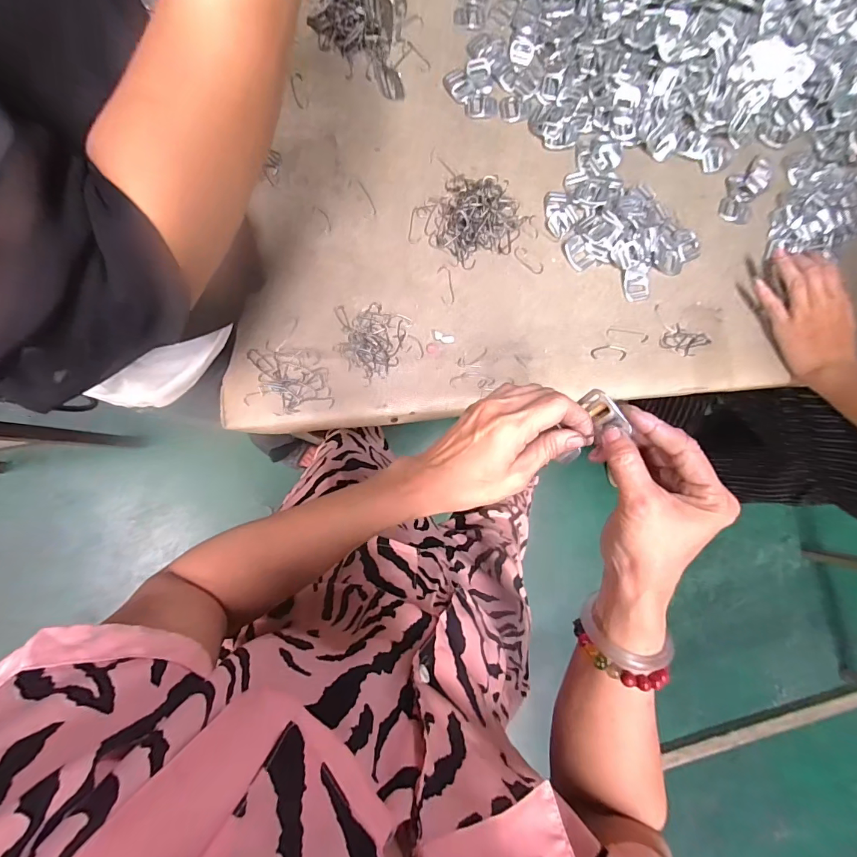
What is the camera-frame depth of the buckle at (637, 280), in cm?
48.3
